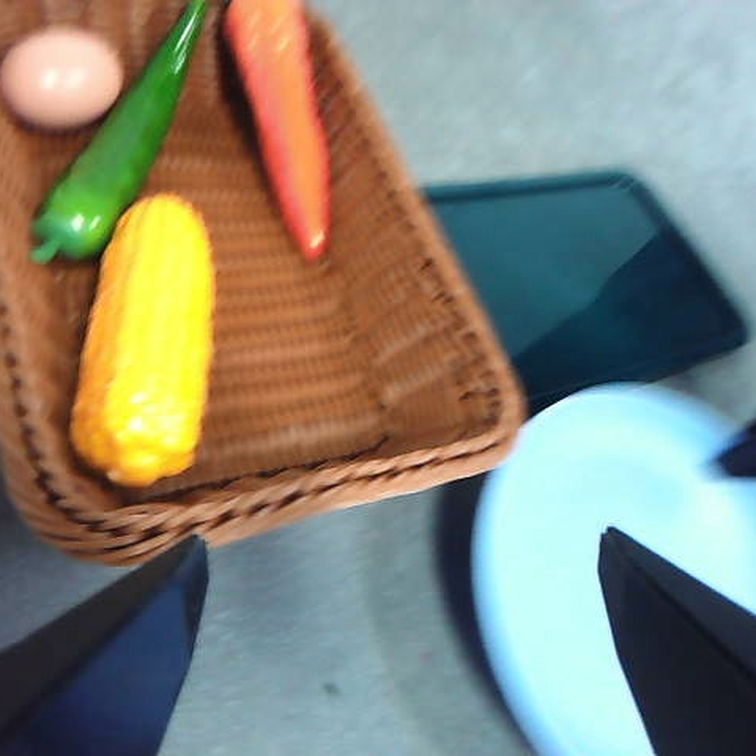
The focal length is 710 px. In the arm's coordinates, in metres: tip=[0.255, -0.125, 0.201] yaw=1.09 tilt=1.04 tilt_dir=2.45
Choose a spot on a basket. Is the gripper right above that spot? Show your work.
Basket: pixel (410, 396)
Going straight down, the gripper lands at: (238, 747)
Gap right in the image ≈ 0.055 m
Gap up in the image ≈ 0.147 m
Image right, in the arm's axes = (cos(yaw), sin(yaw)) = (cos(1.09), sin(1.09)) = (0.462, 0.887)
Image up, in the arm's axes = (-sin(yaw), cos(yaw)) = (-0.887, 0.462)
Move = gap right × image right + gap up × image up = 0.055 × (0.462, 0.887) + 0.147 × (-0.887, 0.462) = (-0.105, 0.117) m
Goal = tip + move = (0.255, -0.125) + (-0.105, 0.117) = (0.150, -0.008) m
Length of the move = √((-0.105)² + 0.117²) = 0.157 m
Lined up (within 0.02 m)? 0.157 ≥ 0.02, so no
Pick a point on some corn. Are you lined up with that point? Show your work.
Corn: pixel (145, 337)
Going straight down, the gripper lands at: (238, 747)
Gap right in the image ≈ -0.062 m
Gap up in the image ≈ 0.122 m
Image right, in the arm's axes = (cos(yaw), sin(yaw)) = (cos(1.09), sin(1.09)) = (0.462, 0.887)
Image up, in the arm's axes = (-sin(yaw), cos(yaw)) = (-0.887, 0.462)
Move = gap right × image right + gap up × image up = -0.062 × (0.462, 0.887) + 0.122 × (-0.887, 0.462) = (-0.137, 0.001) m
Goal = tip + move = (0.255, -0.125) + (-0.137, 0.001) = (0.118, -0.124) m
Length of the move = √((-0.137)² + 0.001²) = 0.137 m
Lined up (within 0.02 m)? 0.137 ≥ 0.02, so no
